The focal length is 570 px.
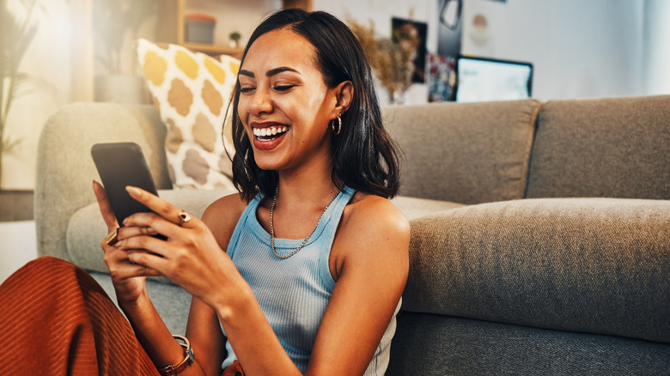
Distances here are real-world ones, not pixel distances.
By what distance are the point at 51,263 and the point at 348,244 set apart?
391 mm

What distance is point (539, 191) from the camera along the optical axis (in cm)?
172

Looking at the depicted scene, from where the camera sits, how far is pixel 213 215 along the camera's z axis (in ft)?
3.33

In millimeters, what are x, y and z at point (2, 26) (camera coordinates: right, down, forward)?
(-1816, -883, 3111)

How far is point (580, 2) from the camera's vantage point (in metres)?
4.61

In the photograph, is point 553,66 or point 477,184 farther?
point 553,66

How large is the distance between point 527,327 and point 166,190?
3.83 ft

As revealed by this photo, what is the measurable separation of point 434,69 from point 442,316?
10.8ft

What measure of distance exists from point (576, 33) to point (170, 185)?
13.0 feet

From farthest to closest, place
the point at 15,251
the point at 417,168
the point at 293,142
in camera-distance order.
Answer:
1. the point at 15,251
2. the point at 417,168
3. the point at 293,142

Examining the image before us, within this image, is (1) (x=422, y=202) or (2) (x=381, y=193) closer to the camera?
(2) (x=381, y=193)

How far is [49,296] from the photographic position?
2.22 feet

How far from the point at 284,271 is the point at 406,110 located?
132 centimetres

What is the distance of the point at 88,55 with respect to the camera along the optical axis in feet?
9.61

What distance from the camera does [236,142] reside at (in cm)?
102

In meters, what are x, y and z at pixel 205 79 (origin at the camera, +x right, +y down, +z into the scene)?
(-0.42, -0.35, 1.84)

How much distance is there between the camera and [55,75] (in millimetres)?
3219

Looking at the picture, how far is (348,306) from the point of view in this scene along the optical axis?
0.77m

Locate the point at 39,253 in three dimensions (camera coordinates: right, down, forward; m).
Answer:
(-0.85, 0.19, 1.63)

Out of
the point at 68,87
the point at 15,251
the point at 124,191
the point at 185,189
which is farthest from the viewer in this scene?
the point at 68,87

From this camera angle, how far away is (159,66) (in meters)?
1.80

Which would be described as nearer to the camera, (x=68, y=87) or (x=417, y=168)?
(x=417, y=168)

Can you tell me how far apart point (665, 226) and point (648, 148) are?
30.3 inches
